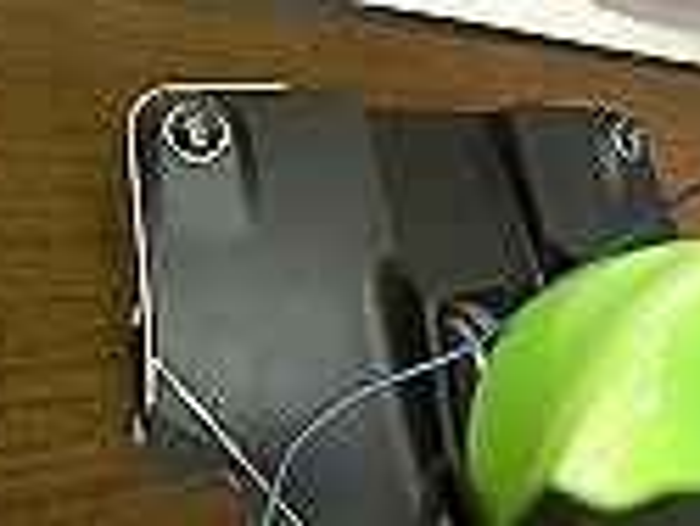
Which has the lower depth value, the point at <361, 416> or the point at <411, 237>?
a) the point at <411, 237>
b) the point at <361, 416>
b
Which has the lower depth value, the point at <501, 226> or the point at <428, 433>?
a) the point at <428, 433>
b) the point at <501, 226>
a
Which has the lower depth value, the point at <288, 58> or the point at <327, 271>?
a) the point at <327, 271>
b) the point at <288, 58>
a
